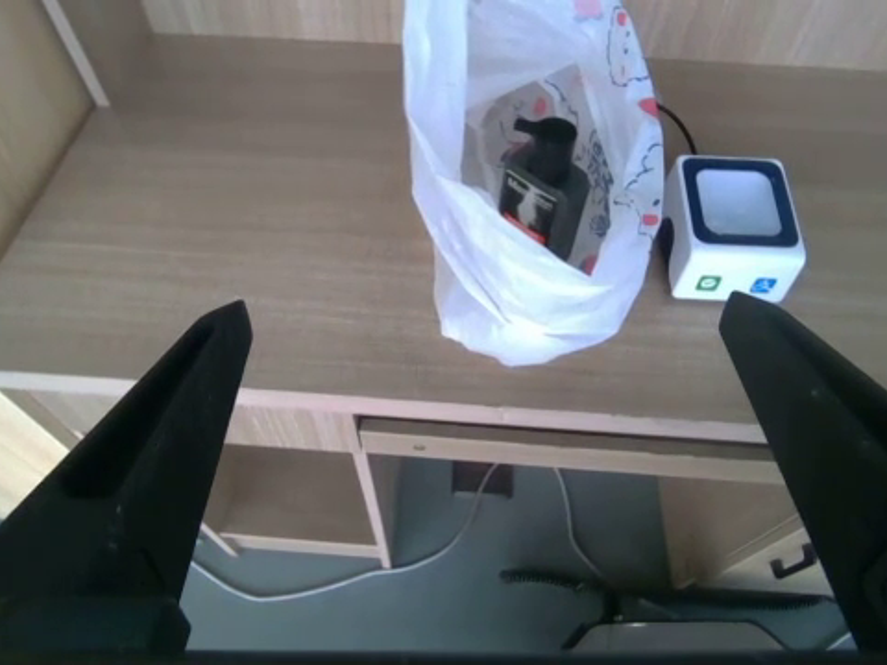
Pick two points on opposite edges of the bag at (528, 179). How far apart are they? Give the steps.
True size ≈ 17.2 cm
Edge pixels: (412, 184), (663, 175)
Apparent size = √((663 − 412)² + (184 − 175)²) = 251 px
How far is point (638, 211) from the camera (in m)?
0.394
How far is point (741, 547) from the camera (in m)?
0.799
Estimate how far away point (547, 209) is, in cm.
44.6
